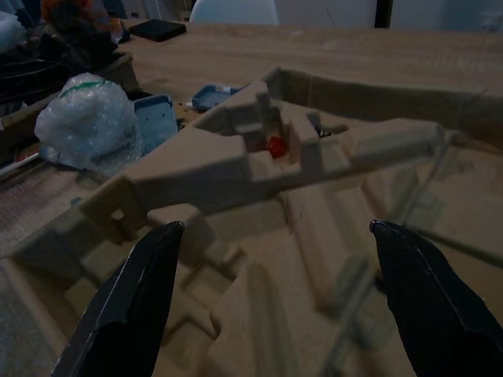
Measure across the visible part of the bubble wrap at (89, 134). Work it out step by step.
Real span: about 8.3 cm
Endpoints: (69, 159), (125, 94)
Span in the image = sqrt((125 - 69)^2 + (159 - 94)^2) = 86 px
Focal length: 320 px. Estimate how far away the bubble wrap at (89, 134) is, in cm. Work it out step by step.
Distance from the camera = focal length * real span / span in the image = 320 * 8.3 / 86 = 30.9 cm
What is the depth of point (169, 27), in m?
0.741
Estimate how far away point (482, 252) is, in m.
0.167
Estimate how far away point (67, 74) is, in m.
0.378
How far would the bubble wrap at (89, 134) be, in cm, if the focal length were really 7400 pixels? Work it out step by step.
Distance from the camera = focal length * real span / span in the image = 7400 * 8.3 / 86 = 714.2 cm
